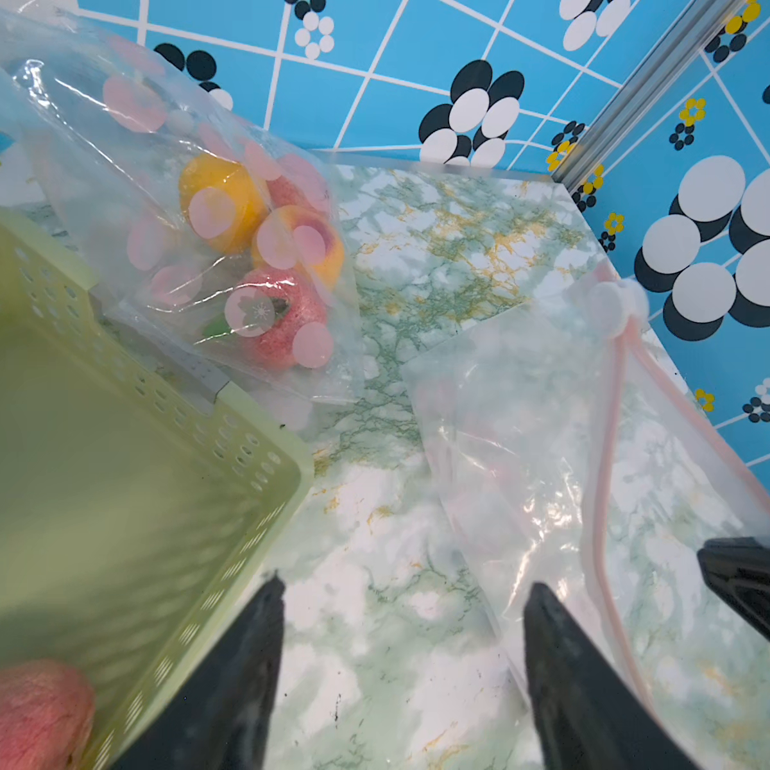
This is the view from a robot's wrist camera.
The green basket near 160,394 closer than 300 millimeters to the fingertips? (Y/N)
Y
How far do the fingertips need to slide left or right to match up with the peach near 8,713? Answer in mm.
left by 147 millimeters
In the gripper's frame of reference, is the peach near 8,713 up or down from the jaws' axis, and how much? Answer in mm.
down by 96 millimeters
